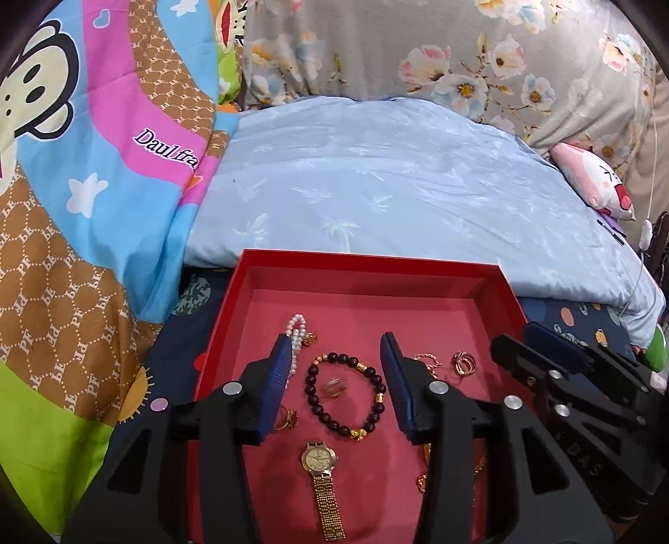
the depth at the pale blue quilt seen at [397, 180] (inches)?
13.9 inches
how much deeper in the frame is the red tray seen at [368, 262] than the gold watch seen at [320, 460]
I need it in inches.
3.1 inches
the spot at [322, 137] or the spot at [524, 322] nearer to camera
The spot at [524, 322]
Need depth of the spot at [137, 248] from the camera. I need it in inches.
7.0 inches
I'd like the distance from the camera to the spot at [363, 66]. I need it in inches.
26.7 inches
